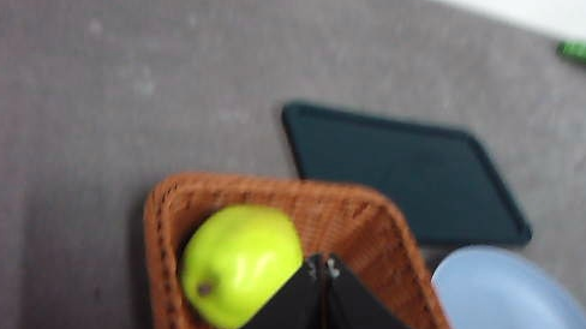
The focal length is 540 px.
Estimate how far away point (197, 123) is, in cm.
48.0
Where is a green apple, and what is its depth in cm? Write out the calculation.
Position in the image: (244, 252)
Edges: (193, 304), (283, 214)
Apparent size = √((283 − 193)² + (304 − 214)²) = 127 px
Physical size ≈ 7.7 cm
Distance from the camera = focal length × physical size ÷ apparent size = 540 × 7.7 ÷ 127 = 32.7 cm
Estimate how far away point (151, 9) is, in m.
0.552
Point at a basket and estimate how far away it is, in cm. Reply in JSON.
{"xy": [351, 221], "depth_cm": 42.7}
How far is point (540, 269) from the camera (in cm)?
57.9
